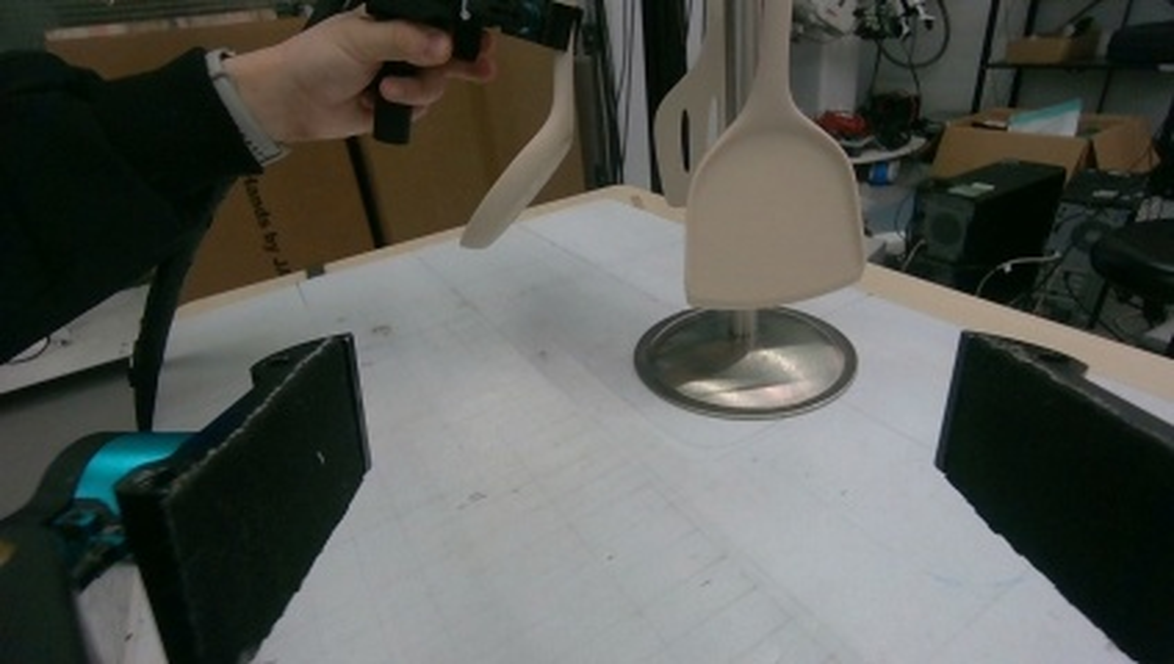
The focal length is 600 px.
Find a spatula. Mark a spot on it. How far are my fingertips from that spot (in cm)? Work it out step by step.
Where the fingertips would meet: at (635, 365), depth ≈ 11.2 cm
Spatula: at (771, 214), depth ≈ 31.6 cm
Forward = object depth − fingertip depth = 31.6 − 11.2 = 20.4 cm
Right of the fingertips ≈ 8.7 cm
Down from the fingertips ≈ -6.8 cm
Straight-line distance = √(forward² + right² + down²) = √(20.4² + 8.7² + (-6.8)²) = 23.2 cm
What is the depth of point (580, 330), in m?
0.472
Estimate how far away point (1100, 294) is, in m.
1.438
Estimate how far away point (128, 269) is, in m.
0.364
